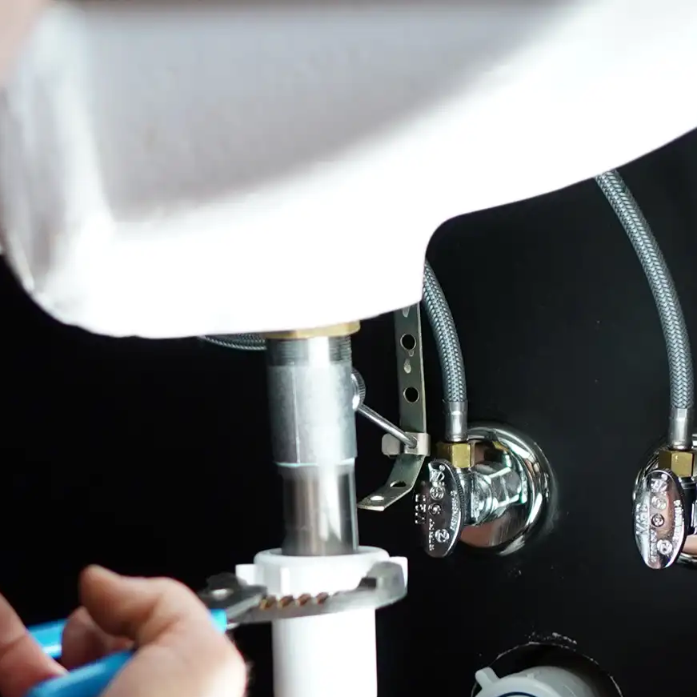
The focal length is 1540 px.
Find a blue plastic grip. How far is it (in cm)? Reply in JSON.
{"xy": [82, 685], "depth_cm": 55.6}
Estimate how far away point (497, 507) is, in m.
0.85
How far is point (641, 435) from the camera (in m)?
0.81
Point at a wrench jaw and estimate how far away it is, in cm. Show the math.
Pixel: (309, 605)
Opposite edges: (206, 605), (406, 589)
Size in pixels = sqrt((406 - 206)^2 + (605 - 589)^2) = 201 px
Real size: about 8.5 cm
Depth = focal length * real size / size in pixels = 1540 * 8.5 / 201 = 65.1 cm
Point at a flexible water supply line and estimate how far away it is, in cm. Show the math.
Pixel: (447, 357)
Opposite edges: (427, 262), (463, 440)
Size in pixels = sqrt((463 - 427)^2 + (440 - 262)^2) = 182 px
Real size: about 10.1 cm
Depth = focal length * real size / size in pixels = 1540 * 10.1 / 182 = 85.5 cm
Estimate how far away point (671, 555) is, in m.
0.76
